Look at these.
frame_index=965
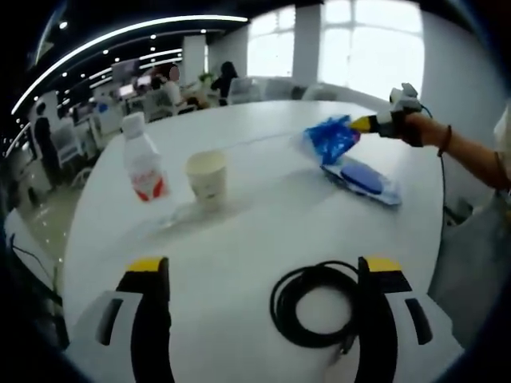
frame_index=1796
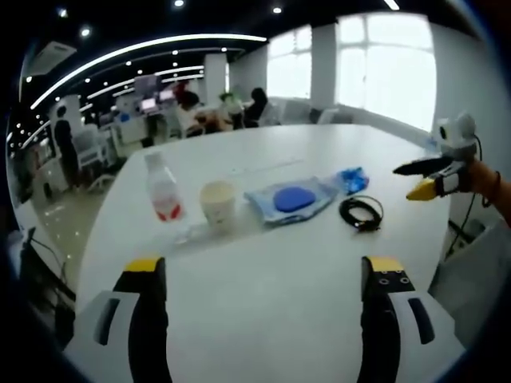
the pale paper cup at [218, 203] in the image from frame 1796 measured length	90 mm.
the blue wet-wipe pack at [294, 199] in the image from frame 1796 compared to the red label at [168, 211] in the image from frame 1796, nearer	The red label.
